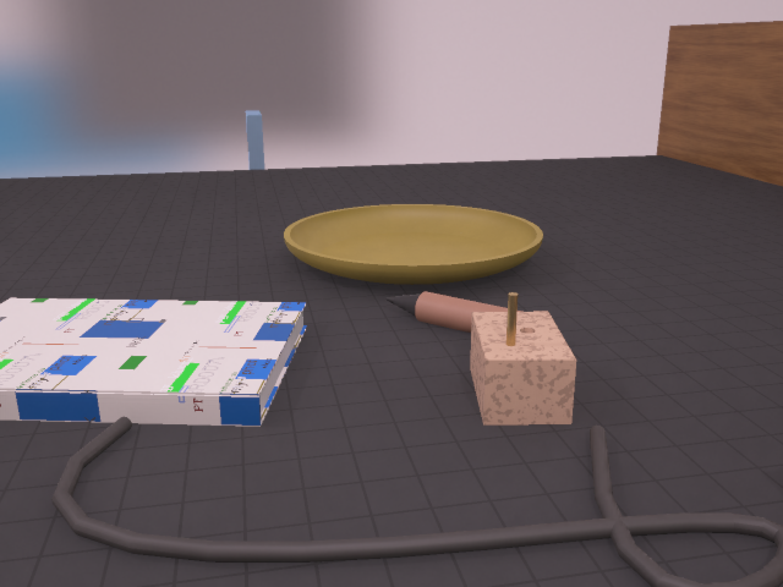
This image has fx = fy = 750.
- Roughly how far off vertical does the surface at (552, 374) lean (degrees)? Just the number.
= 0
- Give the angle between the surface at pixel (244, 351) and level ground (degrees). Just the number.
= 0
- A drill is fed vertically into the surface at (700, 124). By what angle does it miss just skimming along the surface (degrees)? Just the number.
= 0
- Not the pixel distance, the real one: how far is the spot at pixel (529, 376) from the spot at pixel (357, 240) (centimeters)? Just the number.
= 32.5
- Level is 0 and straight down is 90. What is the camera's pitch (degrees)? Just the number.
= 18
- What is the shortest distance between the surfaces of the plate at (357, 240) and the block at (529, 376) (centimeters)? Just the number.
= 10.9
